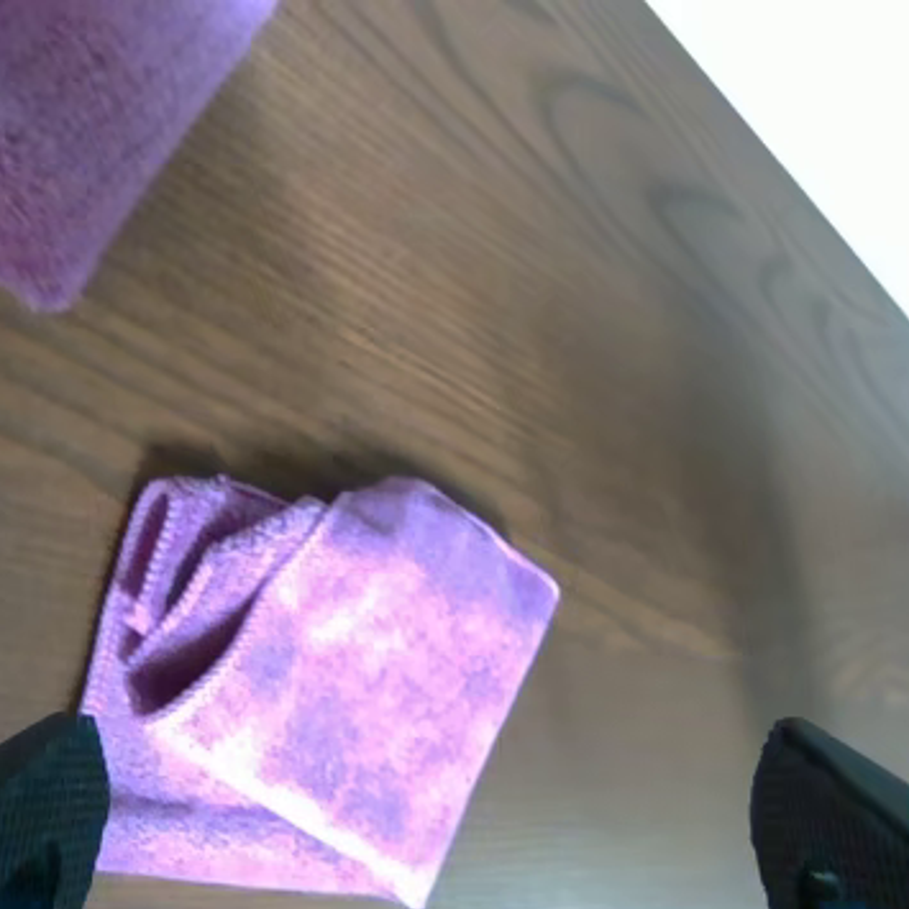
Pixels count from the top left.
How far should the end effector advance along its axis to be level with the cloth at 321,631?
Answer:
13.4 cm.
The cloth at 321,631, left of the hand or right of it?
Answer:
Left.
